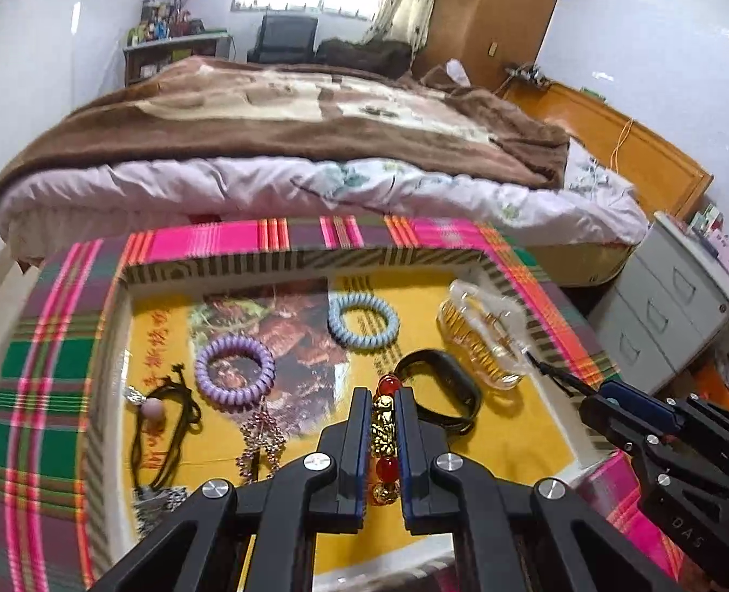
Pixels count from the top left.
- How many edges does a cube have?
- A cube has twelve edges.
- Along the viewing direction, how far away is the bed at 292,138 in mm?
- about 644 millimetres
- Tell me the distance from the viewpoint to the yellow tray at 519,440. Use mm.
- about 203 millimetres
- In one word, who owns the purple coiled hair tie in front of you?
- Unknown
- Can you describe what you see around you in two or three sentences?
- I see a shallow box with a yellow base holding hair ties, bracelets, a clear hair clip and other small accessories, resting on a colorful plaid cloth. Black gripper jaws are in front of me, closed around a string of red and gold beads, and another black gripper reaches in from the right. Behind the box is a bedroom with a bed covered by a brown blanket, a grey set of drawers and a chair near the window.
- Give the range difference of point 271,66 relative to point 381,540. Use mm.
- about 1293 millimetres
- Compare the depth of point 505,338 and point 418,291; which is closer to the camera?
- point 505,338
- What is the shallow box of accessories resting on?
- It is resting on a colorful plaid cloth.
